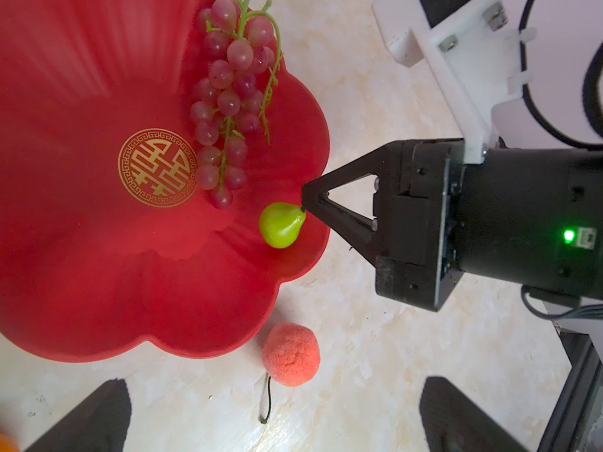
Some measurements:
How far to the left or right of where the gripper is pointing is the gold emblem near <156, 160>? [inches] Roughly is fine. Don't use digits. three inches to the left
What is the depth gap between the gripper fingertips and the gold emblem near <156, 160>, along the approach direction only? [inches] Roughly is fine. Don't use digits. seven inches
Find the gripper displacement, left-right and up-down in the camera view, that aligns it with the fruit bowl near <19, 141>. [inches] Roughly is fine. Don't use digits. six inches to the left, then two inches up
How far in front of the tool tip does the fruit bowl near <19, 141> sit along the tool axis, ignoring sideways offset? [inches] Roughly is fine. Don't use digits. five inches
